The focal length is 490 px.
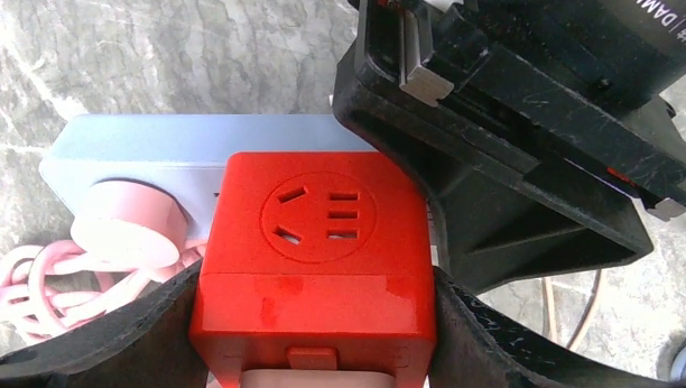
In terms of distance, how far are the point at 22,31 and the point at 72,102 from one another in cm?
5.1

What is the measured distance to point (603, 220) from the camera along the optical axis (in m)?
0.127

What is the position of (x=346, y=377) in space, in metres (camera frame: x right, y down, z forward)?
(0.001, 0.045, 0.116)

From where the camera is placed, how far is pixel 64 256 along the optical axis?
24.0 centimetres

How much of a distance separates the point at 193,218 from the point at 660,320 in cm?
21.6

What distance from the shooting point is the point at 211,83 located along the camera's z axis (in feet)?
0.850

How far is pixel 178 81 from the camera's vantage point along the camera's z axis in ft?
0.862

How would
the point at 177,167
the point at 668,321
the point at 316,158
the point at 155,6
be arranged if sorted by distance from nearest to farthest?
the point at 316,158 < the point at 177,167 < the point at 668,321 < the point at 155,6

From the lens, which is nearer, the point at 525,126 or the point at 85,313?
the point at 525,126

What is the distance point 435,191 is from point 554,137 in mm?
33

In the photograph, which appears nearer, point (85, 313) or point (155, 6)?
point (85, 313)

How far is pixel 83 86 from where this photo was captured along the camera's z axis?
0.899ft

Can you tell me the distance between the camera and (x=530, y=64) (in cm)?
9.7

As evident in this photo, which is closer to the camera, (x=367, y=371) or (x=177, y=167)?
(x=367, y=371)

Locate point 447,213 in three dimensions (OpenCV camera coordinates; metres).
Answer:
(0.031, 0.006, 0.145)

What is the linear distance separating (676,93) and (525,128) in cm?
14.9

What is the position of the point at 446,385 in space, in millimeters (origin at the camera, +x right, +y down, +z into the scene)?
(24, 45, 112)

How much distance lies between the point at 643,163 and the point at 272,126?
11.3 cm

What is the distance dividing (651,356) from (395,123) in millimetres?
201

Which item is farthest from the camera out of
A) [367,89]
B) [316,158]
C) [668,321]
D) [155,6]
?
[155,6]

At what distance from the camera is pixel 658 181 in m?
0.118

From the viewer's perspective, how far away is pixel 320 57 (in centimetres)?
24.7

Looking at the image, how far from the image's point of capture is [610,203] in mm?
132
